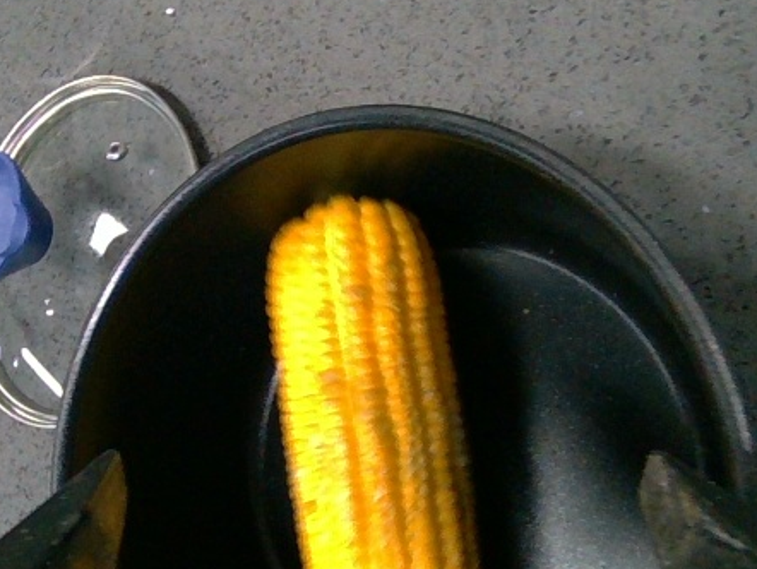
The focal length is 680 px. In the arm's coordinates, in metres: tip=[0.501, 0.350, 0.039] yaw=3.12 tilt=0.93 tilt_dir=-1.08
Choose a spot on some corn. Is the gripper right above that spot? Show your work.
Corn: at (370, 405)
Going straight down, the gripper lands at: (561, 482)
Gap right in the image ≈ -0.033 m
Gap up in the image ≈ 0.018 m
Image right, in the arm's axes = (cos(yaw), sin(yaw)) = (cos(3.12), sin(3.12)) = (-1.000, 0.022)
Image up, in the arm's axes = (-sin(yaw), cos(yaw)) = (-0.022, -1.000)
Move = gap right · image right + gap up · image up = -0.033 · (-1.000, 0.022) + 0.018 · (-0.022, -1.000) = (0.033, -0.019) m
Target = tip + move = (0.501, 0.350) + (0.033, -0.019) = (0.534, 0.331) m
Distance to move = √(0.033² + (-0.019)²) = 0.038 m
Lined up (within 0.02 m)? 0.038 ≥ 0.02, so no
